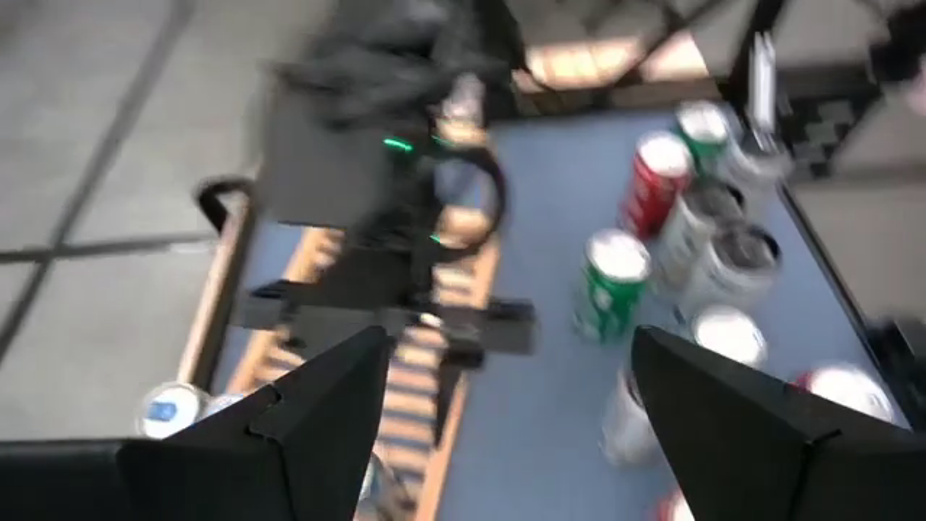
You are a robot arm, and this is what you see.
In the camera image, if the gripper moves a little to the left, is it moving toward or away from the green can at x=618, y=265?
Away from

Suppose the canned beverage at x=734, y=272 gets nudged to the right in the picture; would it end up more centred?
No

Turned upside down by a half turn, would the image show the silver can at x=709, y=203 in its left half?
Yes

